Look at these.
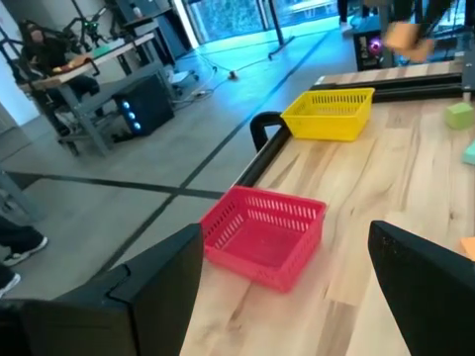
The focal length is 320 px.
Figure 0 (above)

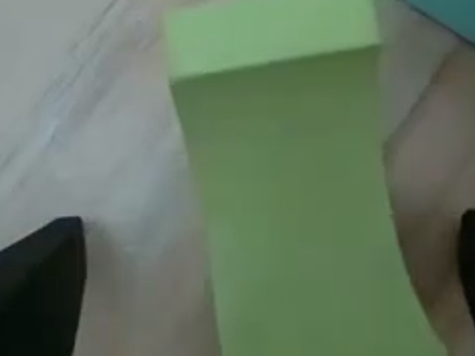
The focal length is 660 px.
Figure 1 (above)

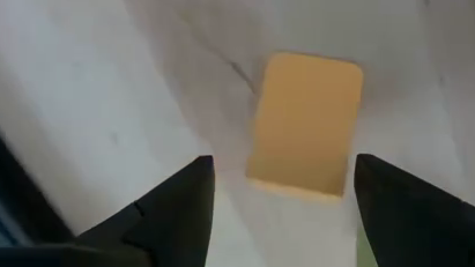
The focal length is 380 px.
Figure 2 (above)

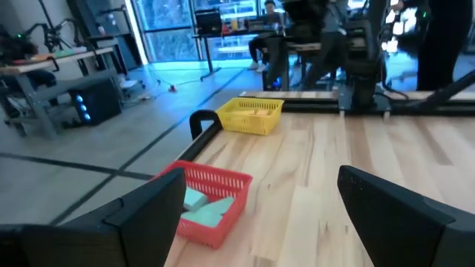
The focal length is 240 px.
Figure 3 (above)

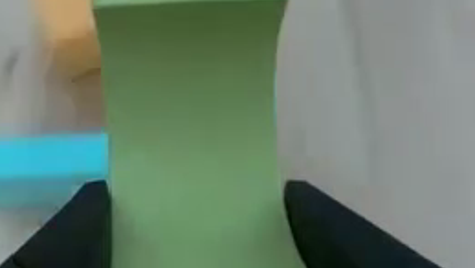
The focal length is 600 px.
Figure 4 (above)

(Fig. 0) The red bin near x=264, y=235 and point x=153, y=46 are 3.87m apart.
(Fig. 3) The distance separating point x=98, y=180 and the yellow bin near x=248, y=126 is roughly 1.82m.
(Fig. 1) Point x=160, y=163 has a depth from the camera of 0.12m.
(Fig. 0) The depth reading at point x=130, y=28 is 3.72m.
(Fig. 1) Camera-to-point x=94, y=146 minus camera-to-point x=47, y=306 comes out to 0.03m.
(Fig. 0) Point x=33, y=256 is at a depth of 2.19m.
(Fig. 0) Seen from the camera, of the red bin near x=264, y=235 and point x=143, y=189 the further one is point x=143, y=189.
